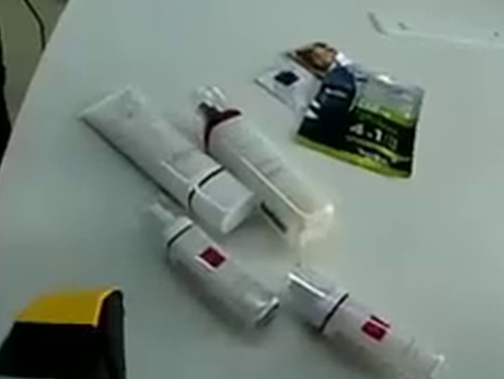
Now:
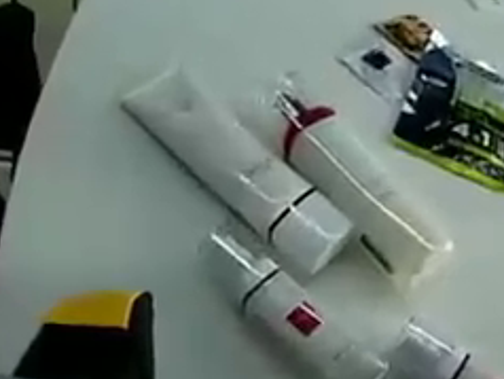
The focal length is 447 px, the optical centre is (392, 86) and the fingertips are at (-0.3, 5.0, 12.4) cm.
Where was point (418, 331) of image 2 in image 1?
[300, 275]
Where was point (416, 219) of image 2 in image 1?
[298, 188]
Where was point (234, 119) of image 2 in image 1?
[168, 125]
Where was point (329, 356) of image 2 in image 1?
[227, 289]
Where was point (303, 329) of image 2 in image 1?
[210, 265]
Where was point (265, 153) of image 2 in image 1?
[189, 146]
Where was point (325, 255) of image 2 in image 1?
[230, 217]
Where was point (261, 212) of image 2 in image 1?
[180, 187]
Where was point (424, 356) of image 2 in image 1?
[306, 291]
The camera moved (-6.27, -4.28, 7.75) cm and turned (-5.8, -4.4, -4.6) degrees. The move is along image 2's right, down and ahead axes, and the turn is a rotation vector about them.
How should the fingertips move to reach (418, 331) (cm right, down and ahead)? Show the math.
Match in image 1: (300, 275)
Lens distortion: too large to triangulate
Depth by eye ≈ 22.9 cm
Right of the camera ≈ 1.5 cm
Down from the camera ≈ 14.1 cm
Offset = (right, down, depth) - fingertips = (1.5, 14.1, 22.9) - (-0.3, 5.0, 12.4) = (1.8, 9.1, 10.5) cm
Between the fingers? no
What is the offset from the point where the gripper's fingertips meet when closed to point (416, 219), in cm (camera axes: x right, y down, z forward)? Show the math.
Match in image 1: (298, 188)
Lens distortion: small
Corrected for the turn = (298, 188) rotated by (5.8, 4.4, 4.6) degrees = (329, 134)
Disparity in x = 329 - 416 = -87 px
Pixels from centre = 329 - 392 = -63 px
Depth = (focal length · move right - pixels from centre · move ahead) / disparity = (447 · (-6.27) - (-63) · 7.75) / (-87) = (-2802.69 - (-488.25)) / (-87) = -2314.44 / (-87) = 26.6 cm
Right of the camera ≈ 1.5 cm
Down from the camera ≈ 8.1 cm
Offset = (right, down, depth) - fingertips = (1.5, 8.1, 26.6) - (-0.3, 5.0, 12.4) = (1.8, 3.1, 14.2) cm
Between the fingers? no
